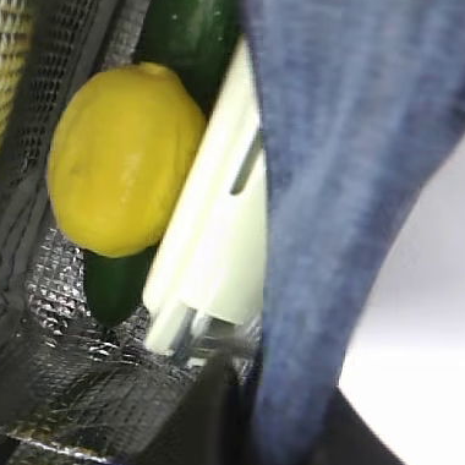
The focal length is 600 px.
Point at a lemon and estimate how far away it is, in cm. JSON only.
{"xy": [129, 133], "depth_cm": 17.9}
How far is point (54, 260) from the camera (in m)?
0.25
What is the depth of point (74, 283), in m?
0.26
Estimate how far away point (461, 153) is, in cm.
23.2
